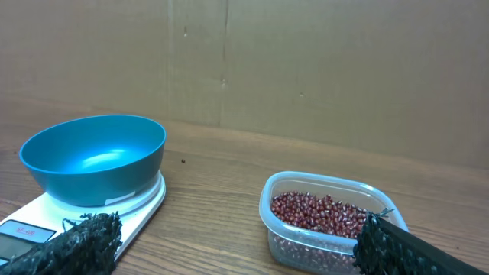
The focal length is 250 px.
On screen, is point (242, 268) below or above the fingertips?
Below

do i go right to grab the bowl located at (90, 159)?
No

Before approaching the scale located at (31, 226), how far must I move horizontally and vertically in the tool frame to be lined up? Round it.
Left 25cm and down 14cm

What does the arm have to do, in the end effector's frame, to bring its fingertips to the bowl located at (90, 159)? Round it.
Left 23cm, down 12cm and forward 25cm

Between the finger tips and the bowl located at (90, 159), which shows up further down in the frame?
The finger tips

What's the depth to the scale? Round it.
29cm

